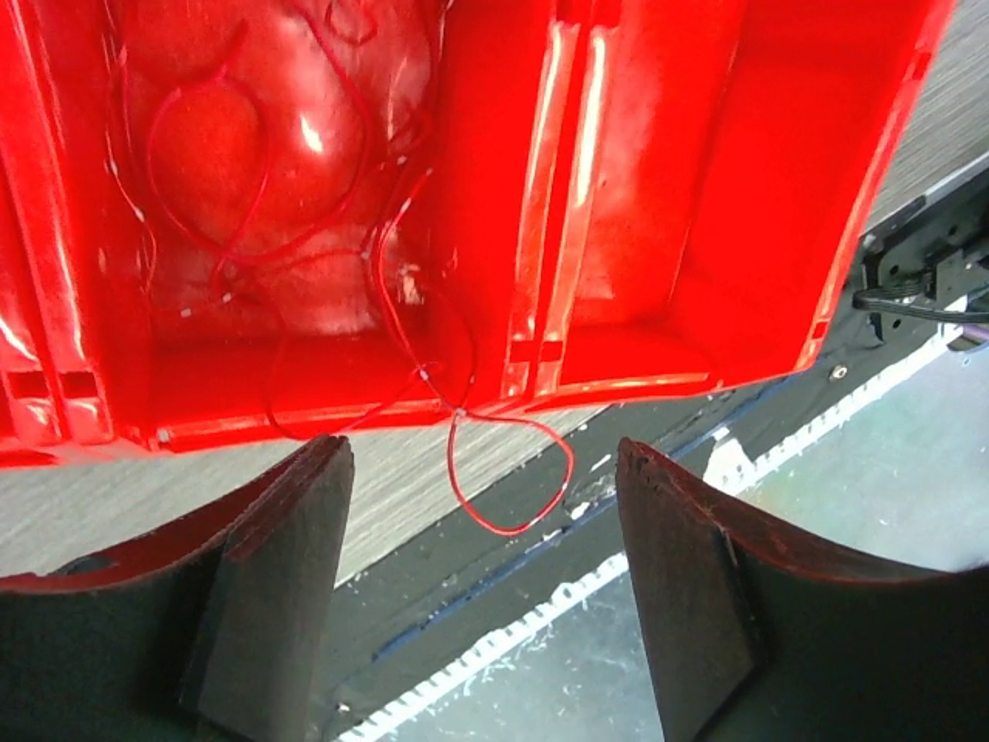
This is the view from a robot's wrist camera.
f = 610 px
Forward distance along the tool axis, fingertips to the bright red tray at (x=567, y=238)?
approx. 5.1 cm
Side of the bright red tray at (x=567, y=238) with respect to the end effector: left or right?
right
